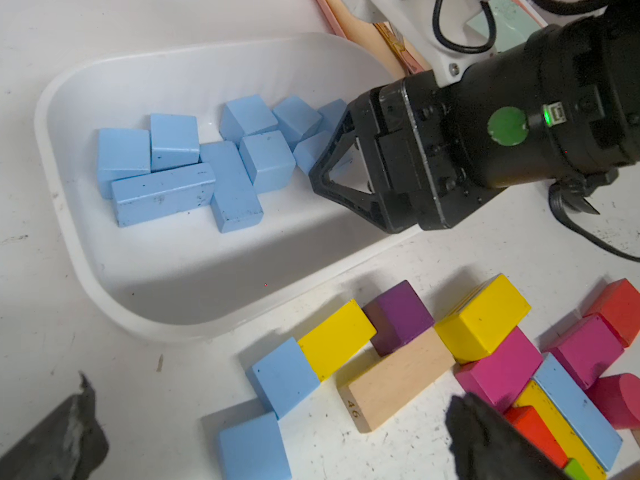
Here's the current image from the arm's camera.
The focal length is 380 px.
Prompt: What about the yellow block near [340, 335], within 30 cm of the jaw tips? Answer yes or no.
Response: yes

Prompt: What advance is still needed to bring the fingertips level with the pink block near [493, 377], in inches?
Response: ~4.0 in

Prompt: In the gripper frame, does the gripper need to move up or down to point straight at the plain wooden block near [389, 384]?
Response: down

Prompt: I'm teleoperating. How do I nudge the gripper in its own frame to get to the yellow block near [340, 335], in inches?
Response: right: 1.7 in, down: 3.3 in, forward: 4.1 in

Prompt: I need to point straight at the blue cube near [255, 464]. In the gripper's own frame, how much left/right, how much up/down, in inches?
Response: left: 0.3 in, down: 3.9 in

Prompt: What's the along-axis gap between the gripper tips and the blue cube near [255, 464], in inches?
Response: ~1.7 in

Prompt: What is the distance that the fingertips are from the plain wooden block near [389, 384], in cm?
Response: ~15.0 cm

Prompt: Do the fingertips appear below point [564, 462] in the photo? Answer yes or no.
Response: no

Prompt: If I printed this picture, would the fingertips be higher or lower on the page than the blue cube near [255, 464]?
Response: higher

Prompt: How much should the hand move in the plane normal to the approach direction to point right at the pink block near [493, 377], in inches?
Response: right: 5.6 in, down: 4.6 in

